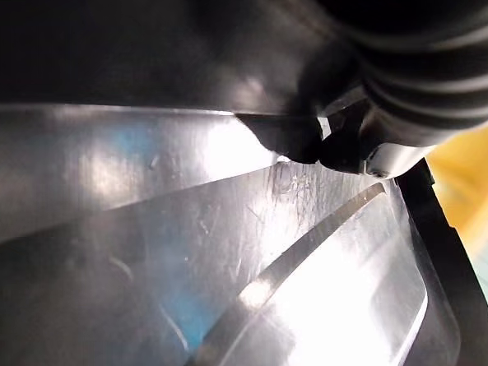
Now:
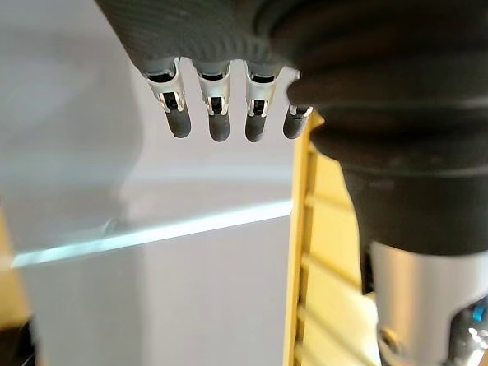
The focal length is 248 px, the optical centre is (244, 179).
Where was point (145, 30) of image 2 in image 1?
moved
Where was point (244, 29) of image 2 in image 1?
moved
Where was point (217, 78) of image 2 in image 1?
moved
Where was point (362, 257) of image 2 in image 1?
on the gripper
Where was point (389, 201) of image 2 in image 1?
on the gripper
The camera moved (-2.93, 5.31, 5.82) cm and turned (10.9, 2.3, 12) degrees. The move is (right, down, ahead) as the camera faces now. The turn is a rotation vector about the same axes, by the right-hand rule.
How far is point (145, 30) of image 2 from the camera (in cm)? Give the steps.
In image 1: it moved, so can't triangulate
Estimated depth ≈ 7.5 cm
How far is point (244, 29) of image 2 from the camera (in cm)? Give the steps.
In image 1: it moved, so can't triangulate
Estimated depth ≈ 7.2 cm
